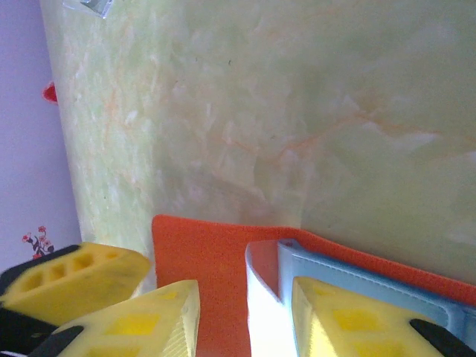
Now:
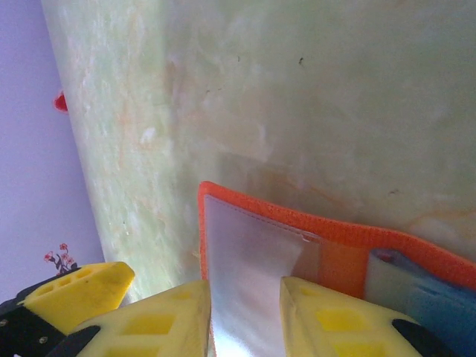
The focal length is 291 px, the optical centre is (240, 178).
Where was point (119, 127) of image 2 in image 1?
[107, 112]
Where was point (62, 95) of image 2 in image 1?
[51, 86]
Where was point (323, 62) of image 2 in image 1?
[240, 63]
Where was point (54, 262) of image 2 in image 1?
[32, 243]
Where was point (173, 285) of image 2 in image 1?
[145, 243]
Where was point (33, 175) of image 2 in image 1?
[17, 159]
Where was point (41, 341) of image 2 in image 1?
moved
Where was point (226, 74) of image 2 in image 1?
[188, 69]
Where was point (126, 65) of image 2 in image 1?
[117, 61]
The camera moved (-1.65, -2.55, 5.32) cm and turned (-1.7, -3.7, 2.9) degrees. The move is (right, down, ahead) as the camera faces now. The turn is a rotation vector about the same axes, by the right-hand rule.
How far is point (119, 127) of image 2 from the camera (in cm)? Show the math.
Match in image 1: (107, 112)
Lens distortion: small
Corrected for the turn = (107, 112) rotated by (1.7, 3.7, -2.9) degrees = (125, 111)
Shift in y = 111 - 127 = -16 px
Pixels from centre = 111 - 178 = -67 px
Depth = (focal length · move down - pixels from centre · move ahead) / shift = (291 · (-2.55) - (-67) · 5.32) / (-16) = (-742.05 - (-356.44)) / (-16) = -385.61 / (-16) = 24.1 cm
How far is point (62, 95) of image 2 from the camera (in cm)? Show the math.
Match in image 1: (51, 86)
Lens distortion: small
Corrected for the turn = (51, 86) rotated by (1.7, 3.7, -2.9) degrees = (71, 89)
Shift in x = 71 - 62 = 9 px, too small to triangulate
Depth by eye ≈ 47.9 cm
